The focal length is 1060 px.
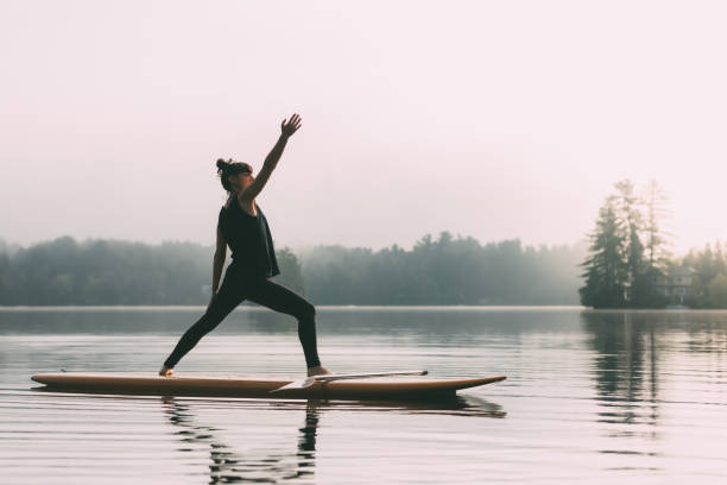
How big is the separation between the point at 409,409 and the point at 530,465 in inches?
137

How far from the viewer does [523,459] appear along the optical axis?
23.4 feet

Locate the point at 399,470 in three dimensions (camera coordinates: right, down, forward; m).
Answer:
(0.23, 1.43, 6.65)

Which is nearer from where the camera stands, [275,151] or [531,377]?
[275,151]

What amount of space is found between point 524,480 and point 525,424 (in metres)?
2.91

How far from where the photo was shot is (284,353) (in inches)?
914

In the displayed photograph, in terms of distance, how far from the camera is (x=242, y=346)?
27781 mm

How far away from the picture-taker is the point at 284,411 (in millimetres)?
10039

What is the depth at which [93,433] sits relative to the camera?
8.41 meters

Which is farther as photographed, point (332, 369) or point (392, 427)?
point (332, 369)

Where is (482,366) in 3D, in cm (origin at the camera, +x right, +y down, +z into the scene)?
(205, 213, 1812)

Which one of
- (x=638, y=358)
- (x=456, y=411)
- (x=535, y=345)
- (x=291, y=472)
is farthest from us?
(x=535, y=345)

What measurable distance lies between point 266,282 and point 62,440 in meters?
3.05

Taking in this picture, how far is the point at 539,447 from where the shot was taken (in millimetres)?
7734

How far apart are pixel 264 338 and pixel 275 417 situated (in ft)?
83.0

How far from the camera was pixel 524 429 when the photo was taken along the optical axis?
8.80m

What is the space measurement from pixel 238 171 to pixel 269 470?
4419 mm

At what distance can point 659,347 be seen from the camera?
26047 mm

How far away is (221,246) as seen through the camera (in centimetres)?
1067

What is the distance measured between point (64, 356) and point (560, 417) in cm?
1475

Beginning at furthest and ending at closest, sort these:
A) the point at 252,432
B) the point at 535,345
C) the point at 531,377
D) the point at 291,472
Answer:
the point at 535,345 → the point at 531,377 → the point at 252,432 → the point at 291,472

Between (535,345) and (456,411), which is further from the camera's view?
(535,345)

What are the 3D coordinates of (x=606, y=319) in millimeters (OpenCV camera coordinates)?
(16127, 5086, 70062)
